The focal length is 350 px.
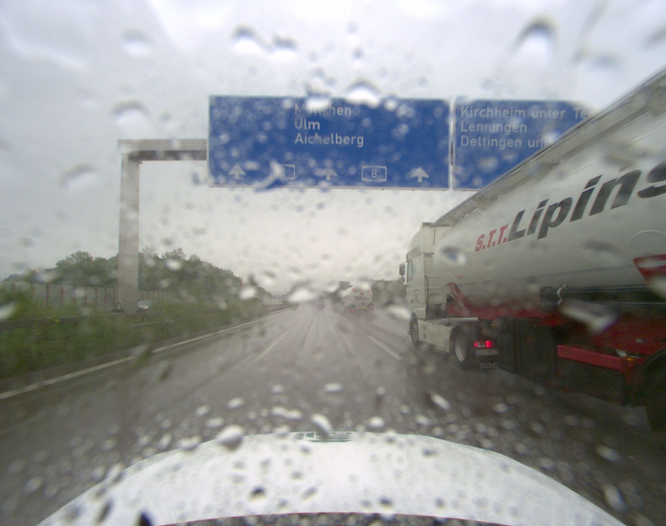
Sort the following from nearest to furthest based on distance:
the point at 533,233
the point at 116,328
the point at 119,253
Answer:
1. the point at 533,233
2. the point at 116,328
3. the point at 119,253

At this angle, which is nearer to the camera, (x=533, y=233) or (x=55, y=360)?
(x=533, y=233)

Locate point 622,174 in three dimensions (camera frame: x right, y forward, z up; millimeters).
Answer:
(2875, 3771, 850)

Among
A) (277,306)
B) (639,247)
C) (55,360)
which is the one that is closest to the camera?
(639,247)

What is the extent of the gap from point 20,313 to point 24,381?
6.68 feet

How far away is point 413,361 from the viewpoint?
28.5 ft

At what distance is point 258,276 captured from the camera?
35911 millimetres

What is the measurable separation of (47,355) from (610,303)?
34.1 feet

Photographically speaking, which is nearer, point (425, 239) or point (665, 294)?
point (665, 294)

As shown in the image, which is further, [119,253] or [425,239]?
[119,253]

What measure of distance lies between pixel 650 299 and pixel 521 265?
6.98 feet

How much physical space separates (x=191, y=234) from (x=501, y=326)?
40.6ft

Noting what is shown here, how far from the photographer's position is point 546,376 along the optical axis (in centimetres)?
603

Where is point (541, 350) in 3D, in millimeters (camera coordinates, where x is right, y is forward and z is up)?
(3551, 6100, -1505)

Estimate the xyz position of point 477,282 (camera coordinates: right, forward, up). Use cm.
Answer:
(293, 737, -43)

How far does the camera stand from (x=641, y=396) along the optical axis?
3.63 m

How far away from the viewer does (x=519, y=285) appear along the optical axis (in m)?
5.93

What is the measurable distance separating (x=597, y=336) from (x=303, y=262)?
38.9 ft

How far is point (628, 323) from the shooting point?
4.02 metres

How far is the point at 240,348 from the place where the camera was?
34.7m

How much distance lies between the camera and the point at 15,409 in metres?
6.68

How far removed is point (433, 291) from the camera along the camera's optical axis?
9.71 meters

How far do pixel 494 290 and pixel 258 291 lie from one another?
102 feet
